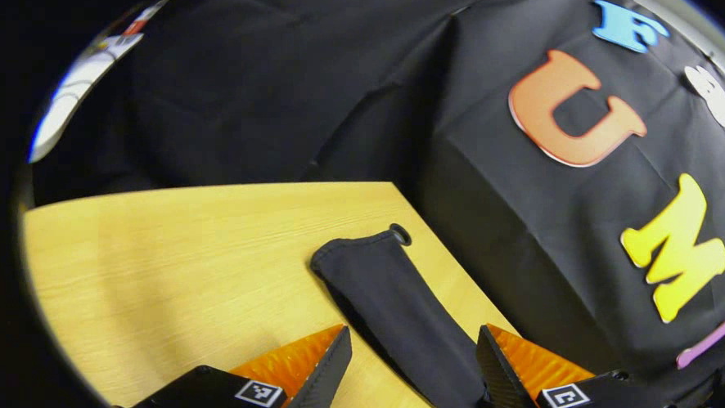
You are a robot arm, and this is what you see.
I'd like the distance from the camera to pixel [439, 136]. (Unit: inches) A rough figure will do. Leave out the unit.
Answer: 21
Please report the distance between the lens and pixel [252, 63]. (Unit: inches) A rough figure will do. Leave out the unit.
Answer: 18
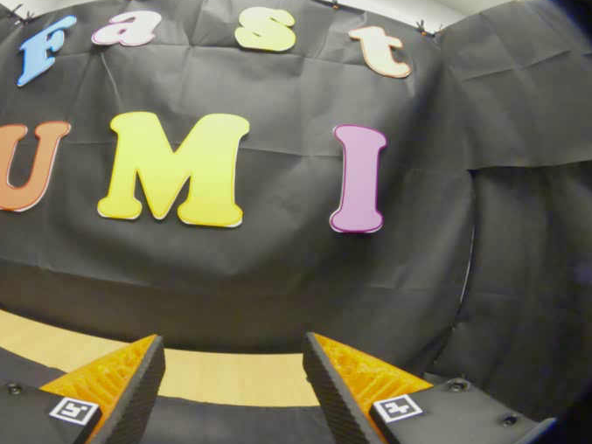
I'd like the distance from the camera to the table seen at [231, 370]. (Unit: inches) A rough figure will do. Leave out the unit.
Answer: 20
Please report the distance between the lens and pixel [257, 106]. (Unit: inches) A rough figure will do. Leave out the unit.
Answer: 27
